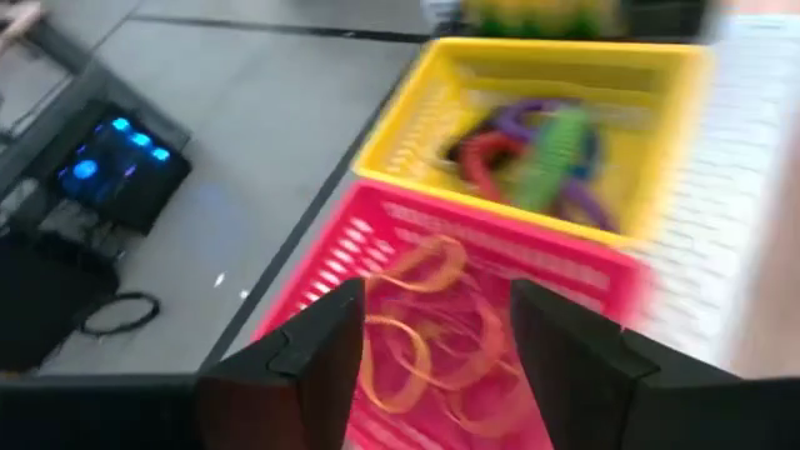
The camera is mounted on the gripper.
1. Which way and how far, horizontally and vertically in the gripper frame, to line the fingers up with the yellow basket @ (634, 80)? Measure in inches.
4.5 inches right and 2.2 inches up
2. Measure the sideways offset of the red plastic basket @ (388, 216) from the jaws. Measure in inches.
0.8 inches left
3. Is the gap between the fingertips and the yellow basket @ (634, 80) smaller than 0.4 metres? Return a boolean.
True
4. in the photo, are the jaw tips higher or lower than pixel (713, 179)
Lower
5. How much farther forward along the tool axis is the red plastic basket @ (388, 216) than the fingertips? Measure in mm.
131 millimetres
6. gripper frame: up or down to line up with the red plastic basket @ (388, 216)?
Down
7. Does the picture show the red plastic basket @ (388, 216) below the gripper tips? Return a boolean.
False
